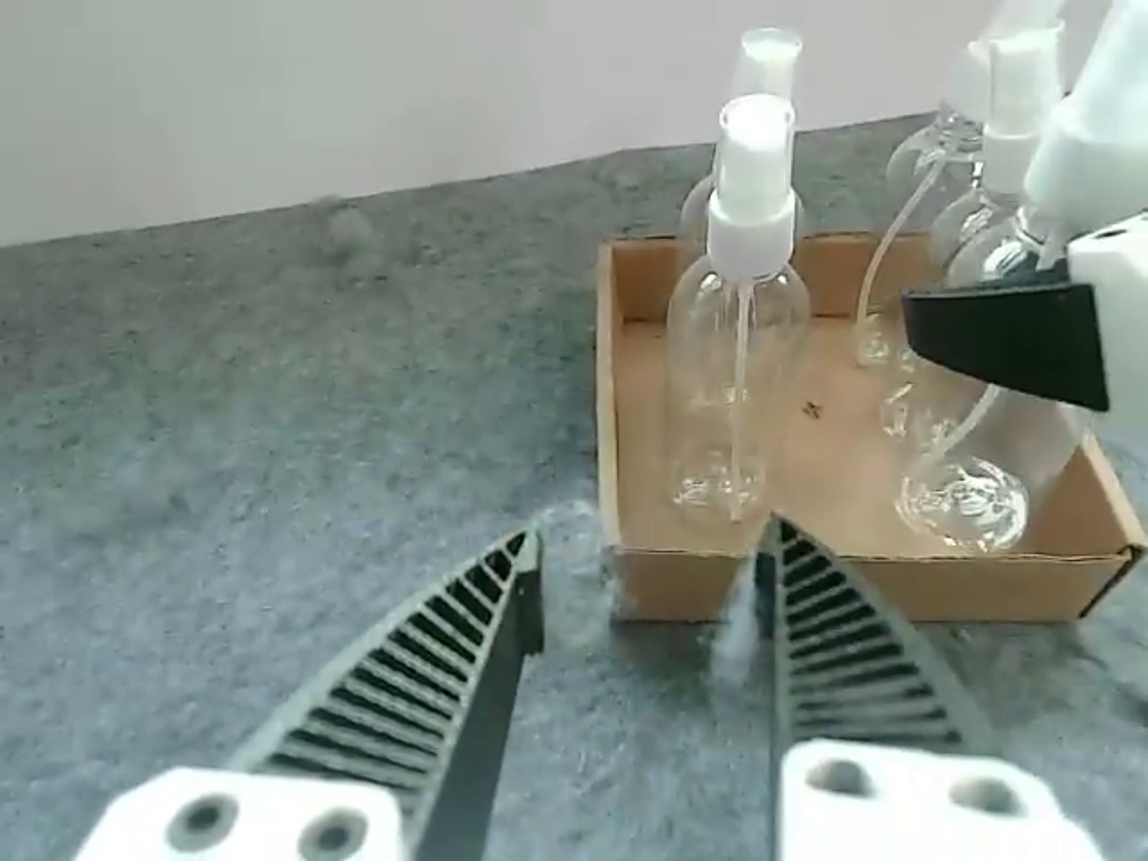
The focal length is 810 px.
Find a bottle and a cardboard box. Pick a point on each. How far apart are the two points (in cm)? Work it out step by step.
Bottle: at (739, 304), depth: about 22.2 cm
Cardboard box: at (675, 564), depth: about 23.6 cm
Gap in the image plane: about 7.5 cm
Depth gap = 23.6 - 22.2 = 1.4 cm
Straight-line distance = sqrt(gap in the image plane^2 + depth gap^2) = sqrt(7.5^2 + 1.4^2) = 7.6 cm
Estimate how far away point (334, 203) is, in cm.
43.6
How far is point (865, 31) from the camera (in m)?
0.428
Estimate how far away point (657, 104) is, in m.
0.437
